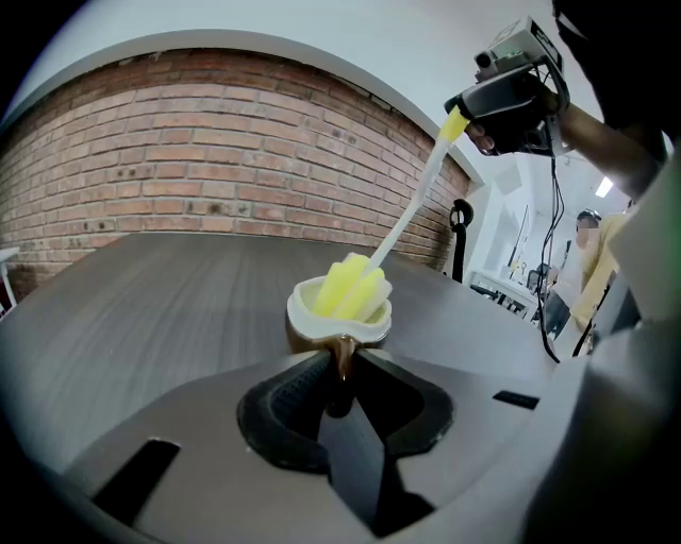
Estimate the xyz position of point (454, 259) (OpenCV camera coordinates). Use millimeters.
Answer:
(625, -63, 777)

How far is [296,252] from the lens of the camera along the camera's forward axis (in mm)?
471

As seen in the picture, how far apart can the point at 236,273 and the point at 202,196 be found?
388 mm

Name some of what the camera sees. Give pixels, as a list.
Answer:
- brush [358, 287]

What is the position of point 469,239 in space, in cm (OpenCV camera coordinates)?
(99.7, -24.6, 104.2)

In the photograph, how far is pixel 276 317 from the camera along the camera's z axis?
0.645 ft

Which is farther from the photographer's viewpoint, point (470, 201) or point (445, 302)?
point (470, 201)

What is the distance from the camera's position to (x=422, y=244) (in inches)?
39.16

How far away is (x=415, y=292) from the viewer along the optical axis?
37.6cm

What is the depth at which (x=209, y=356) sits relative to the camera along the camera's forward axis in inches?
4.56

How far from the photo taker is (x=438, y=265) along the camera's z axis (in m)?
1.189

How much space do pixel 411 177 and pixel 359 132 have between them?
1.220 feet

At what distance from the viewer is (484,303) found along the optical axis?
0.413 m

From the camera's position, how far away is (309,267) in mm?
383

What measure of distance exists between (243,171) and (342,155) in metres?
0.375

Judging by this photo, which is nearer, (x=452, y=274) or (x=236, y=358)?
(x=236, y=358)

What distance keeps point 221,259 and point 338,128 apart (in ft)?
2.045

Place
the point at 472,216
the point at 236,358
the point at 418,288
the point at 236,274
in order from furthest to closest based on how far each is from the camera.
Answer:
the point at 472,216, the point at 418,288, the point at 236,274, the point at 236,358
